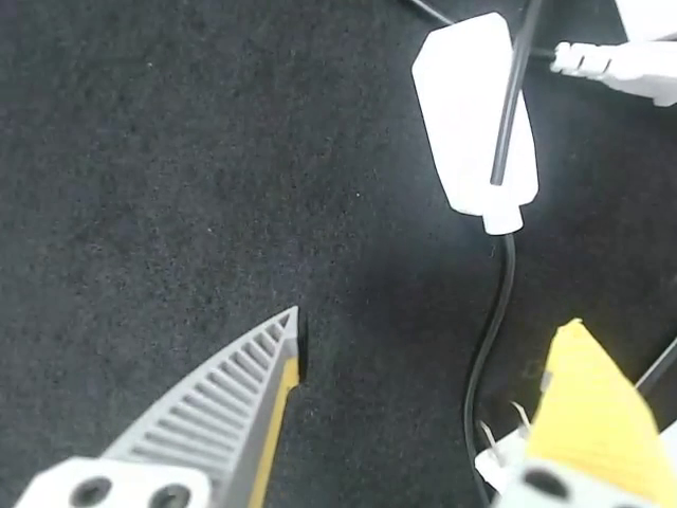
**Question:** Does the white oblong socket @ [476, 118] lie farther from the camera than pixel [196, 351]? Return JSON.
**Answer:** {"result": false}

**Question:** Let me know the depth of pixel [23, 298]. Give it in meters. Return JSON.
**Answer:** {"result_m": 0.158}

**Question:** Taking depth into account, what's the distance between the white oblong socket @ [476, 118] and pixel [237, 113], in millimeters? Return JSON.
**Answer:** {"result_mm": 73}

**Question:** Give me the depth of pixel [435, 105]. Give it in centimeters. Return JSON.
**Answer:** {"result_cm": 12.5}

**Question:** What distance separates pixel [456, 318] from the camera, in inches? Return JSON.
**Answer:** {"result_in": 6.1}

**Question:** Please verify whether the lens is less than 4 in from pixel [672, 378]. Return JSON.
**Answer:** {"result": false}

